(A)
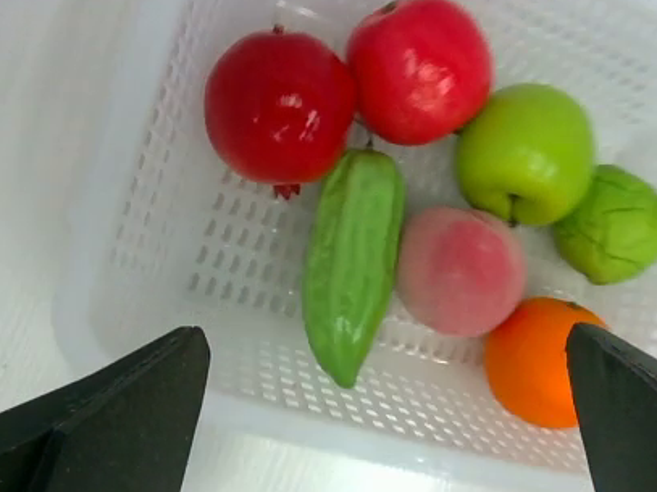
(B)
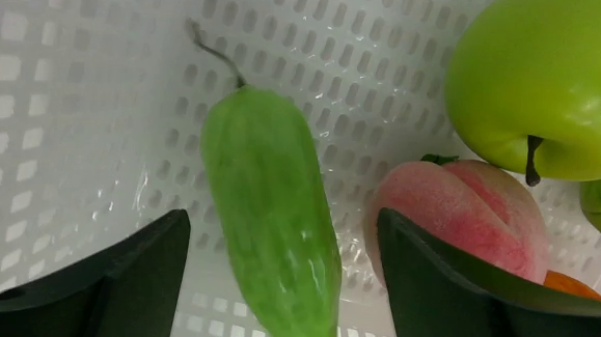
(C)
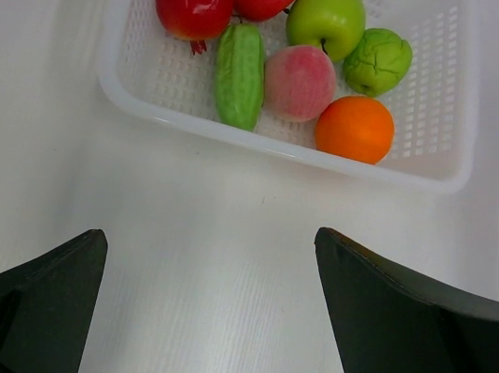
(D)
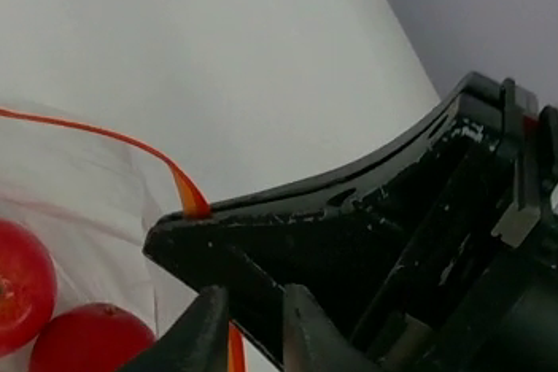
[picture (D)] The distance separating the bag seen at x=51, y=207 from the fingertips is 11.5 in.
